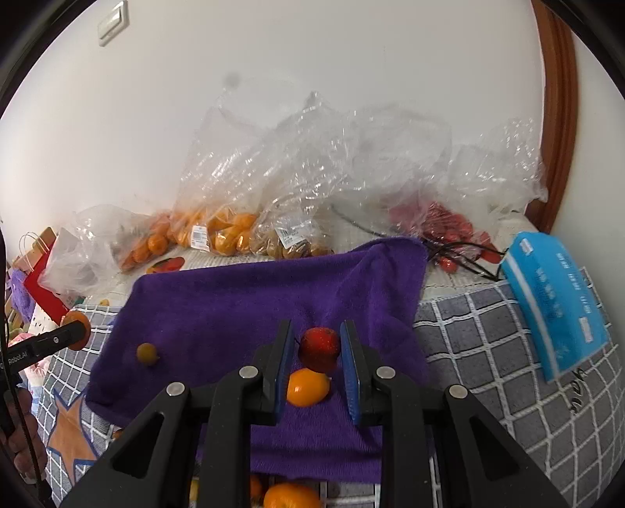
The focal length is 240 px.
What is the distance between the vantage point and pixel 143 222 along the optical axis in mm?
344

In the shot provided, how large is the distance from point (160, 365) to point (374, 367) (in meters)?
0.254

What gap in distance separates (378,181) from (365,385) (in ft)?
0.668

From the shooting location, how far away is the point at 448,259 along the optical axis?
25.8 cm

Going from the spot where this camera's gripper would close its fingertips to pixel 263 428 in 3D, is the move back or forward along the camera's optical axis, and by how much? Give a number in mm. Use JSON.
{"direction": "forward", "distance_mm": 37}

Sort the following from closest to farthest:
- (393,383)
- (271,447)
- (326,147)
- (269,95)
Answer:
(393,383)
(271,447)
(326,147)
(269,95)

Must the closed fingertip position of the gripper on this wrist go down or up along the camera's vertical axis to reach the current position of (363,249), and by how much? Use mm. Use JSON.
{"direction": "up", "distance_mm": 56}

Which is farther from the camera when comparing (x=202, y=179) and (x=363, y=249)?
(x=202, y=179)

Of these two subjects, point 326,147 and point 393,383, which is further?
point 326,147

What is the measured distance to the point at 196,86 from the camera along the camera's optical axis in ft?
0.886

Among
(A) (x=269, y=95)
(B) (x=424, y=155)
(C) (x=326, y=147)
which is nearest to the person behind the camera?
(B) (x=424, y=155)

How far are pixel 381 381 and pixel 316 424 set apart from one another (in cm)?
13.1

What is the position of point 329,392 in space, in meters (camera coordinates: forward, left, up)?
(0.181, -0.010, -0.105)

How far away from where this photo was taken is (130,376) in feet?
0.658

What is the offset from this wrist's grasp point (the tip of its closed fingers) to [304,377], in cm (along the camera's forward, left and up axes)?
(4.2, 1.1, -4.9)

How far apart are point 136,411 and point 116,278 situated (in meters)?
0.304

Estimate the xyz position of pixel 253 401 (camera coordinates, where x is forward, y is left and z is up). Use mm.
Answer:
(67, 21, -44)

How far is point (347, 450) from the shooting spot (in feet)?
0.464

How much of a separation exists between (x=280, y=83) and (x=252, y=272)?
277 mm

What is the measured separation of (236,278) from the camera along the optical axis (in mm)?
275

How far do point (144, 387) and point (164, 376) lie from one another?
33mm

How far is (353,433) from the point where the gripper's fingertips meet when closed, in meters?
0.097

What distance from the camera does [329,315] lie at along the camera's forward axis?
23.2 cm

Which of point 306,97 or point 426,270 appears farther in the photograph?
point 306,97

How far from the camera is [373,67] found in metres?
0.252

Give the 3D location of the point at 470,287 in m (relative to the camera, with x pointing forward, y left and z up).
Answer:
(0.232, -0.173, -0.024)

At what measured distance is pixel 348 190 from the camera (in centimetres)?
24.5
